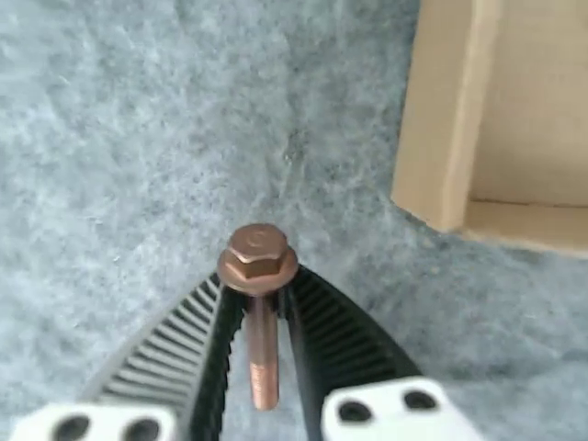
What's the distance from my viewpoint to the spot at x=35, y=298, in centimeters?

14.8

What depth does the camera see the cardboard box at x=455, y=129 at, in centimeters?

9.4

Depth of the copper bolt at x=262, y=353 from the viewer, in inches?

4.9

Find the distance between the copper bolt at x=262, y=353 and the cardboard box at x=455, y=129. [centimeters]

8.2

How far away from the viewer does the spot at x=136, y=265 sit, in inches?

5.7

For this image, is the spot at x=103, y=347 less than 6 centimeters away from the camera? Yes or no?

no

